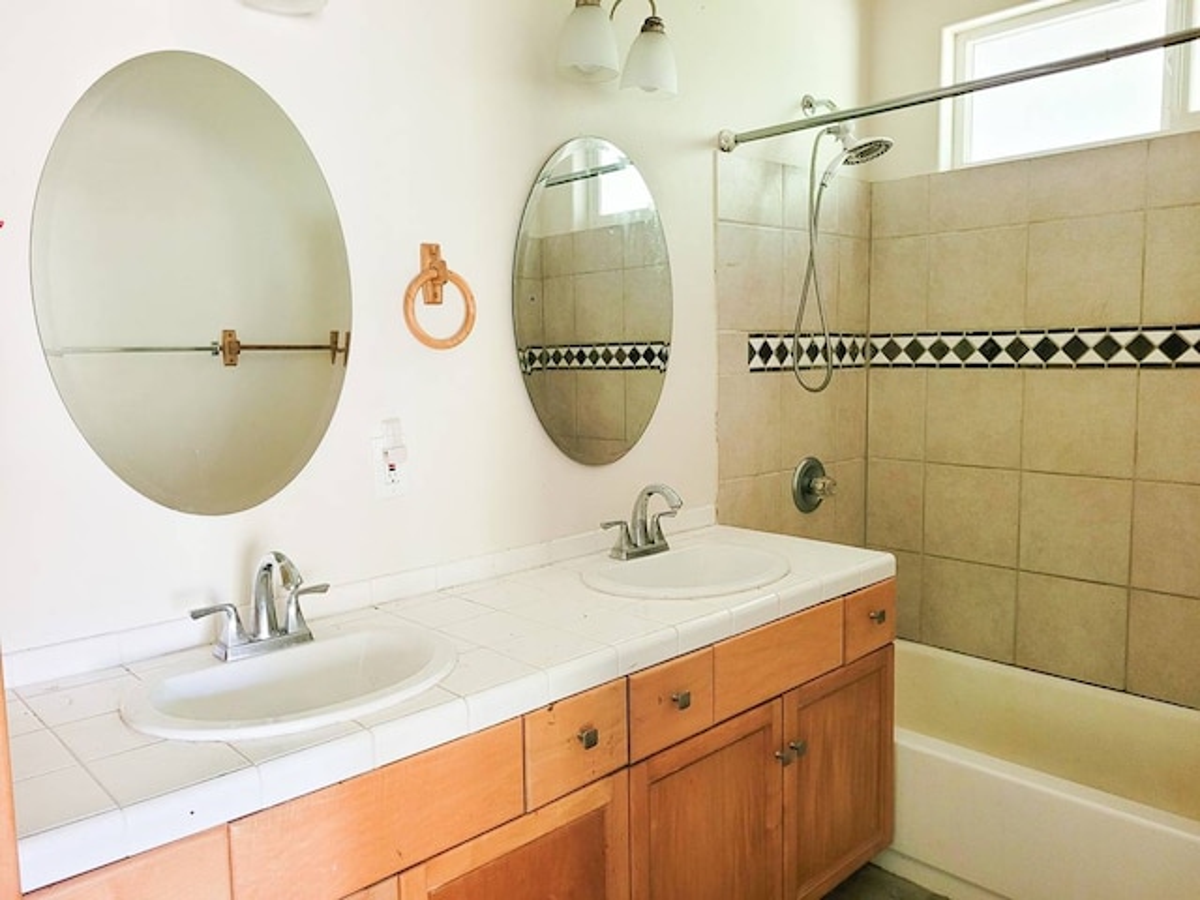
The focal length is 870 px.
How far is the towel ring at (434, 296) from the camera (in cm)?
174.8
